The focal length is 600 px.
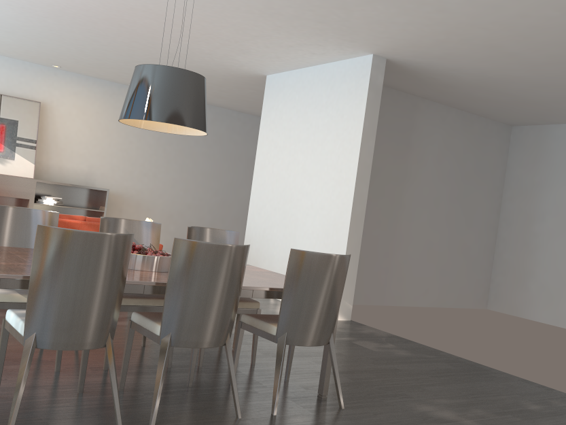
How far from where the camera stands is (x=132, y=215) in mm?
11532

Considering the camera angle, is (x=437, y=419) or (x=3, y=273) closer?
(x=3, y=273)

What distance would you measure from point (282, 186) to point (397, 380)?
4055 mm

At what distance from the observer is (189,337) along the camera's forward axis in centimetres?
320

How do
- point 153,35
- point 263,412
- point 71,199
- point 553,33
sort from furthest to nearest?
point 71,199, point 153,35, point 553,33, point 263,412

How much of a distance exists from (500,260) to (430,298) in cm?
164

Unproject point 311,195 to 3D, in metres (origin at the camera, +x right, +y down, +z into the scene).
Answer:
(0.36, -0.22, 7.75)

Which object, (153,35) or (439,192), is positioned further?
(439,192)

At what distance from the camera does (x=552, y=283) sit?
376 inches

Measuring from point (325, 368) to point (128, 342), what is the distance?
4.25 ft

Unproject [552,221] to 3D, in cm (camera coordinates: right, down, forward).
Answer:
(424, 14, 966)

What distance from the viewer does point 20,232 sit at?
404 centimetres

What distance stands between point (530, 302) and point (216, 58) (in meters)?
6.23

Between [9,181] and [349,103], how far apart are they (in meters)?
5.74

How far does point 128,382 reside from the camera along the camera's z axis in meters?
3.69

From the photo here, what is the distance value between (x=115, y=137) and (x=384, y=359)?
25.0 ft

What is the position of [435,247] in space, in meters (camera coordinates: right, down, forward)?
(2.40, 0.54, 9.56)

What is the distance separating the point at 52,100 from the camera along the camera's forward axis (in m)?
10.5

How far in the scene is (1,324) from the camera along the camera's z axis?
15.3 feet

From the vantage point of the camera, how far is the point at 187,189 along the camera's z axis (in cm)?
1216

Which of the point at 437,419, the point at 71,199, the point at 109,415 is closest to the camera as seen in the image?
the point at 109,415

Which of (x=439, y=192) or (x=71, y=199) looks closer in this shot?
(x=439, y=192)

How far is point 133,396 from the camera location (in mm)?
3450
